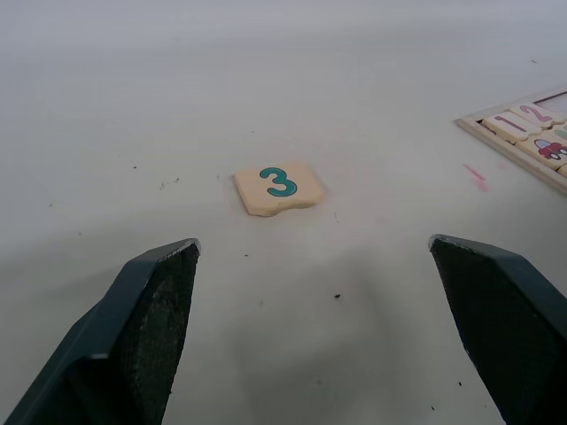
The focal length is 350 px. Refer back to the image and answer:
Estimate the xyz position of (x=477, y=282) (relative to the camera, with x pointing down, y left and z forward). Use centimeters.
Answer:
(1.6, -4.4, 7.9)

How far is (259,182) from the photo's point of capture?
15.9cm

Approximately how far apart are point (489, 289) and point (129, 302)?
0.241 ft

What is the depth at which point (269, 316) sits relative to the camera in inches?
4.64

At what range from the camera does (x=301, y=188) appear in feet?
0.537

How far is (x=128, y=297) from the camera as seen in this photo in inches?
2.53

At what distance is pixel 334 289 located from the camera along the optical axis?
12.9 cm

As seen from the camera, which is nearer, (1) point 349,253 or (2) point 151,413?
(2) point 151,413

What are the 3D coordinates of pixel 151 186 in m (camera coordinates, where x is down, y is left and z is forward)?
(-0.011, 0.058, 0.152)

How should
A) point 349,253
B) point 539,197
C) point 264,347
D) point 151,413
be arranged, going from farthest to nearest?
point 539,197 > point 349,253 > point 264,347 > point 151,413

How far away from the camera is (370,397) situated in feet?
0.343

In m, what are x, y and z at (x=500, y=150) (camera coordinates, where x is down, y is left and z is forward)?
(-0.038, -0.135, 0.216)

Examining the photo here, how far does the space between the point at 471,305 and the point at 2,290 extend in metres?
0.137

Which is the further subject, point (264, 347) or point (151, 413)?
point (264, 347)

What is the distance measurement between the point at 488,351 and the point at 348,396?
0.150 feet

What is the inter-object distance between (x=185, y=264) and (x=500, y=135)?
0.737 feet

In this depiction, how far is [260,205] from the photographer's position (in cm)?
15.0

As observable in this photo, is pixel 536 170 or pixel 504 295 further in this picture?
pixel 536 170

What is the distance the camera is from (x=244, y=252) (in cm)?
13.5

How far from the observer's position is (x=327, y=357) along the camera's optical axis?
0.112 metres

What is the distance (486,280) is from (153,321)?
0.071m

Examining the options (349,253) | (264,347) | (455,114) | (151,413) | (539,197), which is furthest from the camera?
(455,114)
